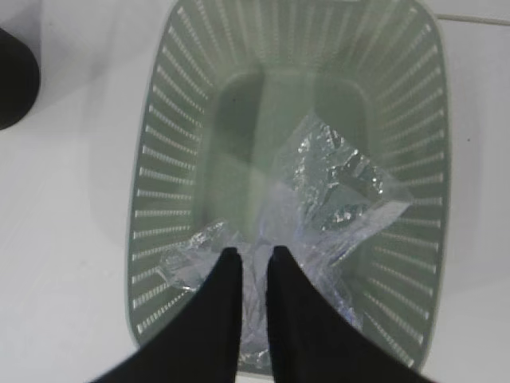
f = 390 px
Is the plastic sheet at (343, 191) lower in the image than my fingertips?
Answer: No
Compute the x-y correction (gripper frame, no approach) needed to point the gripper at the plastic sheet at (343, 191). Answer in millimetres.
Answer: Right 66 millimetres, then down 50 millimetres
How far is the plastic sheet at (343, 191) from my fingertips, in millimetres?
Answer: 167 millimetres
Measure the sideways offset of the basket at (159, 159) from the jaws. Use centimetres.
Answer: Left 5.4 centimetres
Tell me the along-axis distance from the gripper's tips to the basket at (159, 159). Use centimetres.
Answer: 12.1 centimetres
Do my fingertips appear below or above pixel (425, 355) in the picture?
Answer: Above
